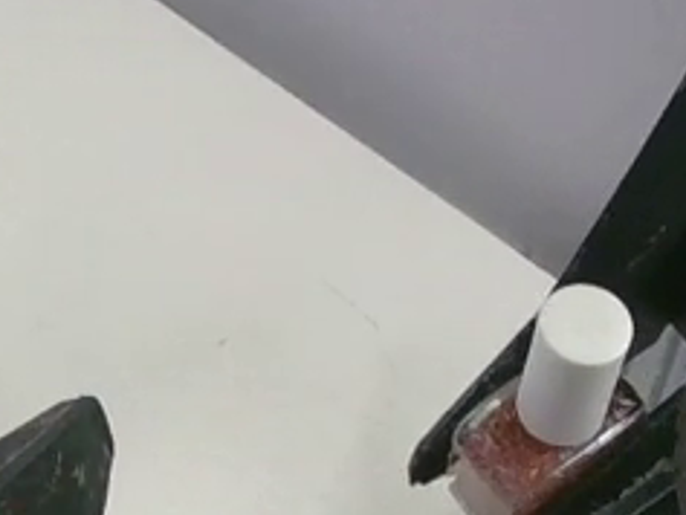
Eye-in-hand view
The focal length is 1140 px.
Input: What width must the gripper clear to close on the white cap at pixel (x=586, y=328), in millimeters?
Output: 15 millimeters or so.
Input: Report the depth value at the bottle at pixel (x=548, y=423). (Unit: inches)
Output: Close to 7.9 inches.
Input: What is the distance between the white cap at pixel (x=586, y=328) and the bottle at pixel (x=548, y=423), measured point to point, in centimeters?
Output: 2.2 centimeters or so.
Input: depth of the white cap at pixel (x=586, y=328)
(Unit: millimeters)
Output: It's about 188 millimeters away.
